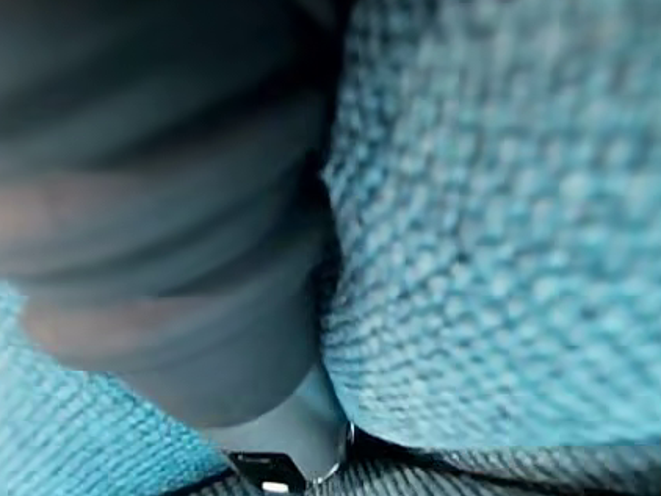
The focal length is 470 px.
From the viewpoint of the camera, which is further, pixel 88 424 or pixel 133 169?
pixel 88 424

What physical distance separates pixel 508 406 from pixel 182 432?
0.05 metres

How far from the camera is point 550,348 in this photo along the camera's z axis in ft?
0.17

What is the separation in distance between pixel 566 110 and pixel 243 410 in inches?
2.31

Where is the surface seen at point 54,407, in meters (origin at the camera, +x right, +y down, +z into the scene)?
(-0.046, 0.027, 0.079)

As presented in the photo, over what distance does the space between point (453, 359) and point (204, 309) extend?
0.03 metres

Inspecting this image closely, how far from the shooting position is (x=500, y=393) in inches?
2.42

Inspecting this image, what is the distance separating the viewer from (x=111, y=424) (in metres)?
0.08

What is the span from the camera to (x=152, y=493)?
8.1 centimetres

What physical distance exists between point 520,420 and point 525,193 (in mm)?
33

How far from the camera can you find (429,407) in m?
0.07

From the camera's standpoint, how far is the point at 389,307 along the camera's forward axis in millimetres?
64

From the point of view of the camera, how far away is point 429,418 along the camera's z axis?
68mm

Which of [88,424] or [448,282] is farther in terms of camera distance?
[88,424]

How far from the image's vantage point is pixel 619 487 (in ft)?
0.21

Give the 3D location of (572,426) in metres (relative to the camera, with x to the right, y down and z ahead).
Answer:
(0.031, 0.023, 0.058)

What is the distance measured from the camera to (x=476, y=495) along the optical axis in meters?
0.07

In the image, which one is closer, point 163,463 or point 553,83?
point 553,83

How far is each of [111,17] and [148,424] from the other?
0.06 m

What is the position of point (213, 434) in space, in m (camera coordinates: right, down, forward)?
(-0.018, 0.029, 0.072)

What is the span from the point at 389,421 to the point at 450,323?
21 millimetres
